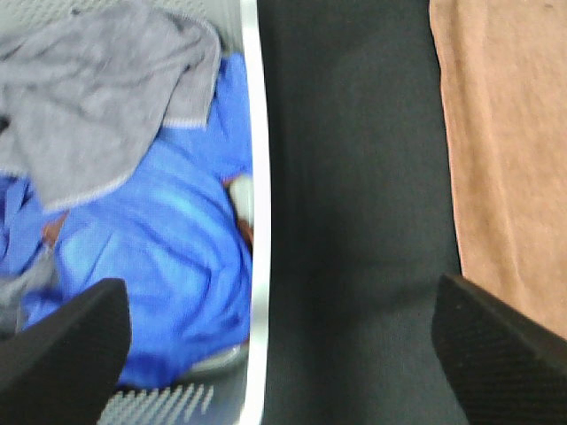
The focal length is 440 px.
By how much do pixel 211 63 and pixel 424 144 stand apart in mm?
231

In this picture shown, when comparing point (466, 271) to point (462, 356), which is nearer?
point (462, 356)

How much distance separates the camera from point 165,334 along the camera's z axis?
0.37 m

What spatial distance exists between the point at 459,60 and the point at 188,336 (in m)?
0.39

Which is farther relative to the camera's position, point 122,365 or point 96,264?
point 96,264

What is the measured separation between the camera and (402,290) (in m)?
0.43

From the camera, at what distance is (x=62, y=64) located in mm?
405

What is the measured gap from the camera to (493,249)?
0.44 metres

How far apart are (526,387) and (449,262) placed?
0.38m

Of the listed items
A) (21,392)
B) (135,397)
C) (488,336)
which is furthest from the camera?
(135,397)

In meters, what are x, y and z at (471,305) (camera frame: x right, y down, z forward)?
(0.043, 0.026, 0.101)

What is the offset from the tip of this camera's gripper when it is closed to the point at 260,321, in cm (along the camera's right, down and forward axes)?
(-1.2, 4.2, 13.1)

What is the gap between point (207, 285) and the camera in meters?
0.38

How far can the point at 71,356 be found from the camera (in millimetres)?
89

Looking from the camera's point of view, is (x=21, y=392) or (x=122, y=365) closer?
(x=21, y=392)

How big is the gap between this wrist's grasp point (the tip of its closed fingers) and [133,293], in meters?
0.29

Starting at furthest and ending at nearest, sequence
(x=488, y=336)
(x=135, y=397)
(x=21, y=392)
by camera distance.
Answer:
(x=135, y=397), (x=488, y=336), (x=21, y=392)

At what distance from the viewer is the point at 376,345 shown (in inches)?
16.66

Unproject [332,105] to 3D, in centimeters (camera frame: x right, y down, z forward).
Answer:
(5.4, -9.3, 46.3)

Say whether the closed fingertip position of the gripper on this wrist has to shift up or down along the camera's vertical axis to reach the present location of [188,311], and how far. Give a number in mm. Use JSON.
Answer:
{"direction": "down", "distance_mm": 69}

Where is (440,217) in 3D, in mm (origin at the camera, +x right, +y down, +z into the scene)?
(161, 24, 444)

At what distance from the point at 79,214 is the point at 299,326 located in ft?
0.74

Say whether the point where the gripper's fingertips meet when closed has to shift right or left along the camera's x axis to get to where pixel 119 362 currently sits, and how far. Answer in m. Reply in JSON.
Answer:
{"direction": "left", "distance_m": 0.041}

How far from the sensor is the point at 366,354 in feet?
1.38

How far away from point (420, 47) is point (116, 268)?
0.38 metres

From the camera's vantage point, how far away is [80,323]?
0.09 meters

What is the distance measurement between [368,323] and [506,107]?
266 millimetres
